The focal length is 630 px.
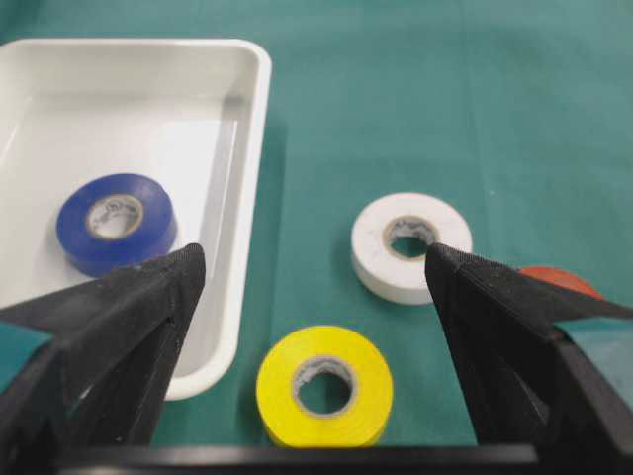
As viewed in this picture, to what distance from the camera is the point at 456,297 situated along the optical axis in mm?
141

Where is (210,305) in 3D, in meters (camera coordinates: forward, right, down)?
(0.400, -0.061, 0.047)

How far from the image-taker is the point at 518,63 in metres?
0.536

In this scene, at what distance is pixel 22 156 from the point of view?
0.480m

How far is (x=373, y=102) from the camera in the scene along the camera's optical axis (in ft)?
1.676

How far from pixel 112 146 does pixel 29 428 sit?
0.422 meters

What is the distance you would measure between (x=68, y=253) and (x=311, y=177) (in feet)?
0.577

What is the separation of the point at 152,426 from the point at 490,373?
0.235 feet

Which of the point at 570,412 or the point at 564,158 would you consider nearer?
the point at 570,412

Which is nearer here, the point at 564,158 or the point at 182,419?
the point at 182,419

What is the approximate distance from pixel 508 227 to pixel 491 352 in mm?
313

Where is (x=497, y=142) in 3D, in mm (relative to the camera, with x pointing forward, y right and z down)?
(480, 146, -68)

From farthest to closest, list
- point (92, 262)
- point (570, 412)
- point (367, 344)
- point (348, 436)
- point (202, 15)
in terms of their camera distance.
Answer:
point (202, 15), point (92, 262), point (367, 344), point (348, 436), point (570, 412)

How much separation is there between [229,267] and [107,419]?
0.243 meters

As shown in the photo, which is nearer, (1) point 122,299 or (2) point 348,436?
(1) point 122,299

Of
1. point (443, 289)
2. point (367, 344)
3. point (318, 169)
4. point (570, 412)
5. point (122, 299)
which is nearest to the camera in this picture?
point (570, 412)

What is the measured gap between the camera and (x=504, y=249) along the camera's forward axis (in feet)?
1.380

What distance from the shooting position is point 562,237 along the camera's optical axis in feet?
1.398

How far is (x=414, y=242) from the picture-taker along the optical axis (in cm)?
42.4

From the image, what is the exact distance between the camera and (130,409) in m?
0.127

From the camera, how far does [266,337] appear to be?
386mm

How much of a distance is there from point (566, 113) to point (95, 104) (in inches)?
14.93

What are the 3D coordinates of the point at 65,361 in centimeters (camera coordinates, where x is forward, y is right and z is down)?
(9.1, -3.5, 1.9)
